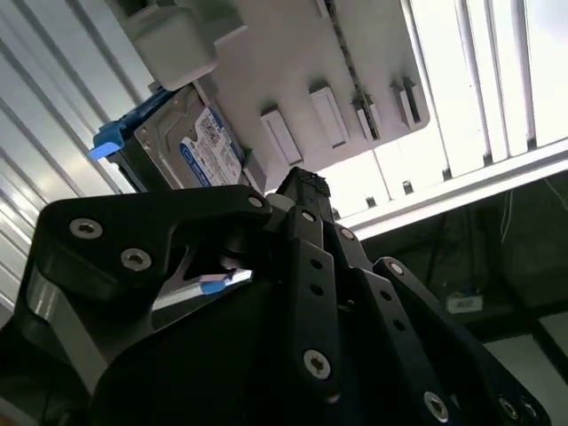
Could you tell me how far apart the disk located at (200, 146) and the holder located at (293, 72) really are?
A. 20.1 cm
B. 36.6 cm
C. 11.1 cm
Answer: C
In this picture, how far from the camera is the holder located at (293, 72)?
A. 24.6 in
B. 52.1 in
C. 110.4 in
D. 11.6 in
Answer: D
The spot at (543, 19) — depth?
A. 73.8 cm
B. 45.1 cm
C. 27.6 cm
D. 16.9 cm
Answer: C
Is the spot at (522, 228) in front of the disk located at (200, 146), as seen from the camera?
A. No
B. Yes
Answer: A
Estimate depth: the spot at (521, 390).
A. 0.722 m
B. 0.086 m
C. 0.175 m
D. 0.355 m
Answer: B
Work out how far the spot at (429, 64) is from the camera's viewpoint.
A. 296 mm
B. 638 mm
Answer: A
